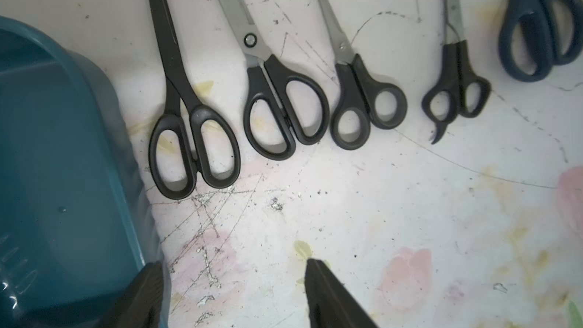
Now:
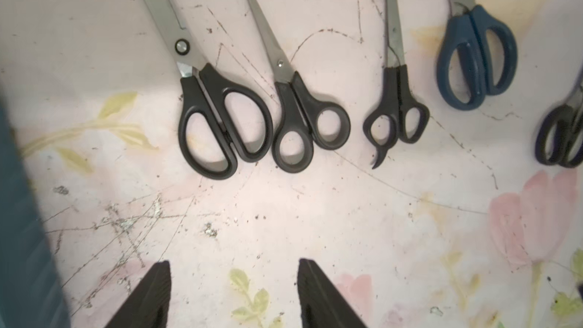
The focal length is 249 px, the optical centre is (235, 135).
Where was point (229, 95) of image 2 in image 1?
[289, 83]
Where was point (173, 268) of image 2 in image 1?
[243, 239]
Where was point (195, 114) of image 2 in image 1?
[259, 101]
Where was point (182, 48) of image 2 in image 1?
[250, 41]
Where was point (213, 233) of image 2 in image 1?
[279, 207]
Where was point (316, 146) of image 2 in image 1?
[373, 126]
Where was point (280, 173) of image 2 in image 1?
[340, 151]
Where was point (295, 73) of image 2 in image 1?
[356, 55]
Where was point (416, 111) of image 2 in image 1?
[476, 85]
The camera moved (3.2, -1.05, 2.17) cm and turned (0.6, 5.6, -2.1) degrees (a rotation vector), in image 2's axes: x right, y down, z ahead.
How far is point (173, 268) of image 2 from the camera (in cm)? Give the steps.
Match in image 1: (243, 239)
Lens distortion: small, but non-square pixels can throw off triangulation
Depth ≈ 19.7 cm
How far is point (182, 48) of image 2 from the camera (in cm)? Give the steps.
Match in image 1: (250, 41)
Lens distortion: small, but non-square pixels can throw off triangulation
Depth ≈ 16.3 cm
